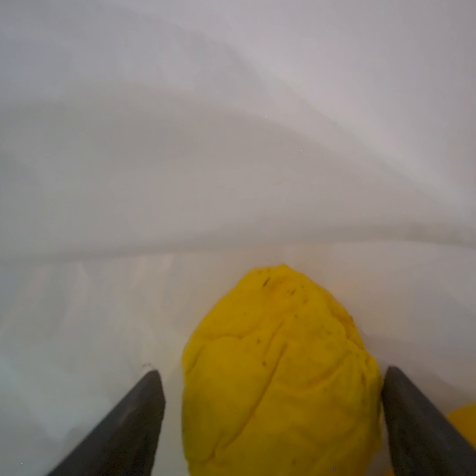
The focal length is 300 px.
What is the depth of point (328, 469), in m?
0.08
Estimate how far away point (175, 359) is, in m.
0.16
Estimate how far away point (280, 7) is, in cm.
25.6
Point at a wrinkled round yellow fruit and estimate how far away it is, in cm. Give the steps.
Position in the image: (281, 371)
Endpoints: (184, 375), (380, 375)
Apparent span = 380 - 184 = 196 px
Physical span ≈ 6.5 cm
Depth = focal length · physical span / apparent span = 300 · 6.5 / 196 = 9.9 cm
